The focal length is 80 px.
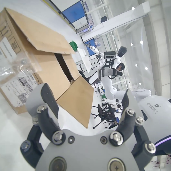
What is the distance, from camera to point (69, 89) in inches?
11.09

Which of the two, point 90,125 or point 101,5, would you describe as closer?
point 90,125

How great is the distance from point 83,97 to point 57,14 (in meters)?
4.123

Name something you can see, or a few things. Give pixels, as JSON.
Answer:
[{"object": "clear plastic bag", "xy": [14, 68]}]

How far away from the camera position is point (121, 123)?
0.241 feet

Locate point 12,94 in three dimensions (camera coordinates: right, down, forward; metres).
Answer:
(-0.211, 0.026, 0.218)

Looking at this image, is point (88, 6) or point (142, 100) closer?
point (142, 100)

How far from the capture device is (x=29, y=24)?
192 mm

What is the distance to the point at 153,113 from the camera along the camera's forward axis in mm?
341

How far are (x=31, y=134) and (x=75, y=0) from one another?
13.709 feet

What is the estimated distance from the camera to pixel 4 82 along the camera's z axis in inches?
8.36

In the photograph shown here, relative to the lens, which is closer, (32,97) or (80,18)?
(32,97)

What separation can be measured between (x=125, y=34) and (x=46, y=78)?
21.159ft

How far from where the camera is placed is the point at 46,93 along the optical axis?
101 millimetres

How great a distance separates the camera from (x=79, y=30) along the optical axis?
505.3cm

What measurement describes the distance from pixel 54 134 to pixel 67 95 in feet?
0.646

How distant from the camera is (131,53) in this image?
17.020 ft

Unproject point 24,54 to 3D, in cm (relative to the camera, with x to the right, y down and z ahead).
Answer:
(-13.4, -6.8, 16.5)
